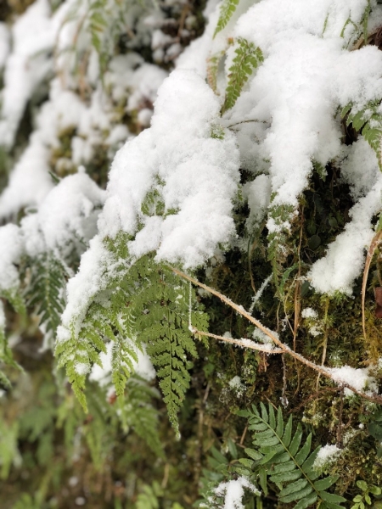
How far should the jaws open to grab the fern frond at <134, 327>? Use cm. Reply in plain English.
To fit around the fern frond at <134, 327>, the fingers should spread 8.9cm.
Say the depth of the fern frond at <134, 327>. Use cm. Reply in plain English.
The fern frond at <134, 327> has a depth from the camera of 43.3cm.
